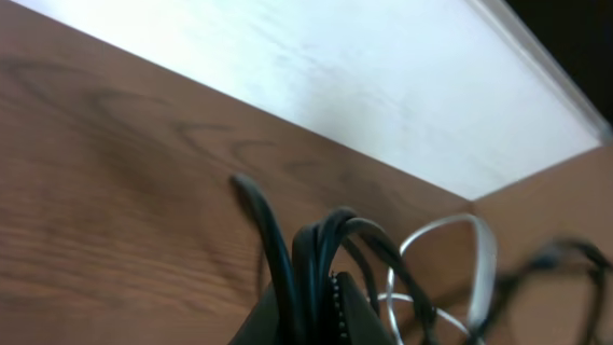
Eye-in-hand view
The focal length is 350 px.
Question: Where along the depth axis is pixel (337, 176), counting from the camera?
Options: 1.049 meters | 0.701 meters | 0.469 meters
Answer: 0.701 meters

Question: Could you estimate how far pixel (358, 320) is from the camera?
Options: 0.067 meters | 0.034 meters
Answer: 0.067 meters

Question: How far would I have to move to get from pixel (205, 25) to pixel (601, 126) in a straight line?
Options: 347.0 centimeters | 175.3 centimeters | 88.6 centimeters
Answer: 88.6 centimeters

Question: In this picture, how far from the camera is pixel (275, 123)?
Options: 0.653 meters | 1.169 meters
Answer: 0.653 meters

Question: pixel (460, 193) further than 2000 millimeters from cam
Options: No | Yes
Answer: No

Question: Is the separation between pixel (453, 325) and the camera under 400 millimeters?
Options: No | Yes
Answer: No

